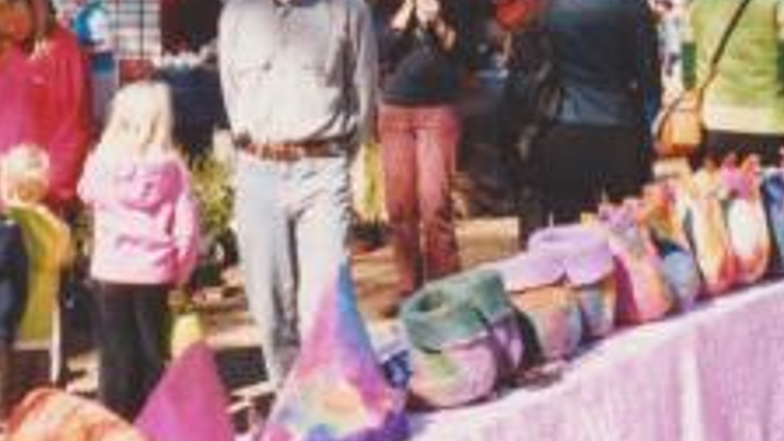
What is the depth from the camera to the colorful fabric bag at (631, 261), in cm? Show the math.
Edge pixels: (622, 201), (648, 323)
Physical size across the line of sight ≈ 32.3 cm
Size in pixels = √((648 - 622)² + (323 - 201)²) = 125 px
Focal length ≈ 1860 px
Depth = focal length · physical size / size in pixels = 1860 · 32.3 / 125 = 480.6 cm
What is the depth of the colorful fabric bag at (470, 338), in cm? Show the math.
Edge pixels: (463, 270), (463, 406)
Physical size across the line of sight ≈ 29.9 cm
Size in pixels = 406 - 270 = 136 px
Depth = focal length · physical size / size in pixels = 1860 · 29.9 / 136 = 408.9 cm
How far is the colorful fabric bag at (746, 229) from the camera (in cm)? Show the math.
Edge pixels: (735, 164), (757, 282)
Physical size across the line of sight ≈ 34.7 cm
Size in pixels = √((757 - 735)² + (282 - 164)²) = 120 px
Depth = focal length · physical size / size in pixels = 1860 · 34.7 / 120 = 537.9 cm
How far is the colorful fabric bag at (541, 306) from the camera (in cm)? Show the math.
Edge pixels: (522, 252), (568, 360)
Physical size across the line of sight ≈ 28.2 cm
Size in pixels = √((568 - 522)² + (360 - 252)²) = 117 px
Depth = focal length · physical size / size in pixels = 1860 · 28.2 / 117 = 448.3 cm
